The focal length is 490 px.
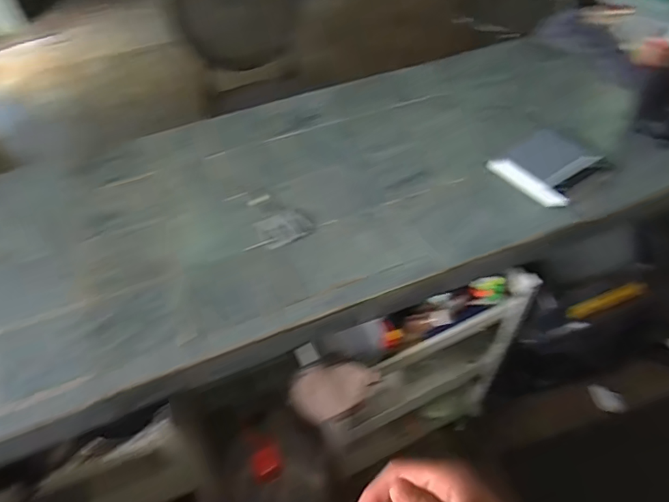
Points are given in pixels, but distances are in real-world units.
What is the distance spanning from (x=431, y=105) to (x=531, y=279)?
1.503ft

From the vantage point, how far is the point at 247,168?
986 millimetres

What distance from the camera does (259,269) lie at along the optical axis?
2.928ft

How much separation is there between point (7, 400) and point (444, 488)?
67.6 centimetres

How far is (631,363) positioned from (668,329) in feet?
0.636

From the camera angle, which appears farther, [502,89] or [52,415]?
[502,89]

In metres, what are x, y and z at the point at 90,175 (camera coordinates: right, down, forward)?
(-0.452, -0.140, 0.909)

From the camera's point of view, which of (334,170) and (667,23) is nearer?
(334,170)

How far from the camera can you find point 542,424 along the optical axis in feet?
5.190

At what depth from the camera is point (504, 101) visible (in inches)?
42.28

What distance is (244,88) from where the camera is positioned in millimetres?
1616

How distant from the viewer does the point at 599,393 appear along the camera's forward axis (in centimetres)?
157.1

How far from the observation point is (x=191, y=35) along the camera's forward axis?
5.110 ft

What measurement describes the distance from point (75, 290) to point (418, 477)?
2.370ft

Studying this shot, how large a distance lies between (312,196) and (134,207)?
0.343 meters

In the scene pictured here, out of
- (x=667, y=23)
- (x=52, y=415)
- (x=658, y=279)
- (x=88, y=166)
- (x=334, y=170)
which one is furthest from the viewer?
(x=658, y=279)

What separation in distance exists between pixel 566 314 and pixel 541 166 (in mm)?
380

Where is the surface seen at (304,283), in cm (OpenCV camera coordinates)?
(-5.3, 5.8, 87.8)

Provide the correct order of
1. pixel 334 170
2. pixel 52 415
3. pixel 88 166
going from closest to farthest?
pixel 52 415 < pixel 88 166 < pixel 334 170

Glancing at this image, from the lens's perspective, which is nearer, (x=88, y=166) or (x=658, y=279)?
(x=88, y=166)

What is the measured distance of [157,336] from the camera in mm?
849

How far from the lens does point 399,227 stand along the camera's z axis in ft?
2.917

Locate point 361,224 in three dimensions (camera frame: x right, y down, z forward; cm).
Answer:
(5.0, -5.0, 91.1)
